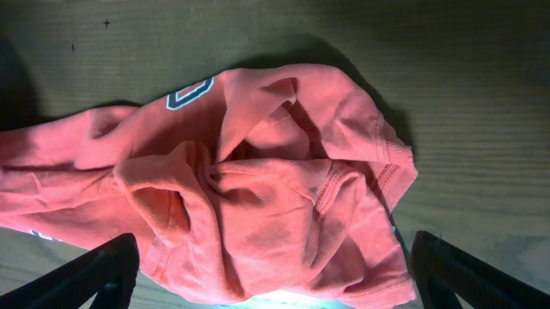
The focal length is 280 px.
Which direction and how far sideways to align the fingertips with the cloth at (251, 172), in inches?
0.5 inches to the left
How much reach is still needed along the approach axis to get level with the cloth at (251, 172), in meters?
0.085 meters
